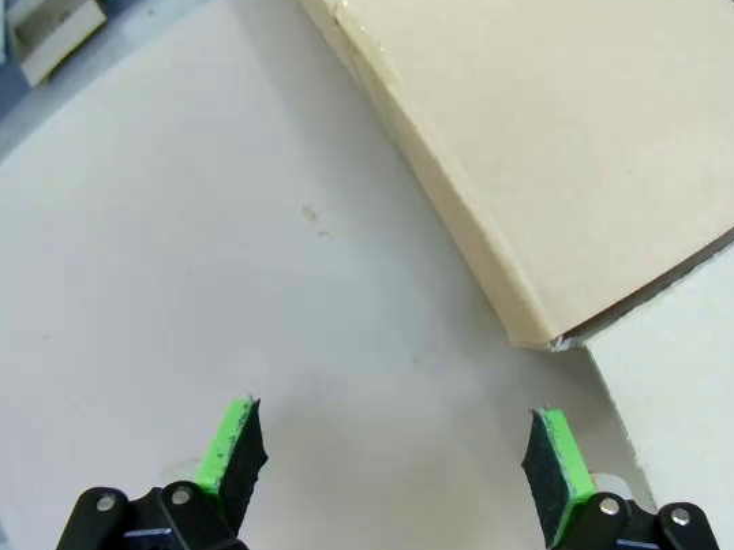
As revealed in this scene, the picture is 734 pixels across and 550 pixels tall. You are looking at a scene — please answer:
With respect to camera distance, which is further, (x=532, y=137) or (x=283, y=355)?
(x=283, y=355)

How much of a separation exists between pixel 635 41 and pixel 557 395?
0.176m

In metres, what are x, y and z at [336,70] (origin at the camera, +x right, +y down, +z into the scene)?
(-0.017, -0.115, 0.262)

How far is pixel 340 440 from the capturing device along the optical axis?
0.237 meters

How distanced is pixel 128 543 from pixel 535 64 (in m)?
0.206

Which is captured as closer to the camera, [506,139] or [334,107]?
[506,139]

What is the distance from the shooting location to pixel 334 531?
0.747ft

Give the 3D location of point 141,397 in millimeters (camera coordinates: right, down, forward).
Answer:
(-123, 66, 245)

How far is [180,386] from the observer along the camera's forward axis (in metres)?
0.245

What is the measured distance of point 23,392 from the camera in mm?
248

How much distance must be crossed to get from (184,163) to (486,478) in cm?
23.5

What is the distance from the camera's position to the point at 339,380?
243mm

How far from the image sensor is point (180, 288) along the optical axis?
0.254 metres

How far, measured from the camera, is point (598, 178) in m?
0.169

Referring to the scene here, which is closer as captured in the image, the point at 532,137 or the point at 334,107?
the point at 532,137

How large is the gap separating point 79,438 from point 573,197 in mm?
280

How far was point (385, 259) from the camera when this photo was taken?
250mm
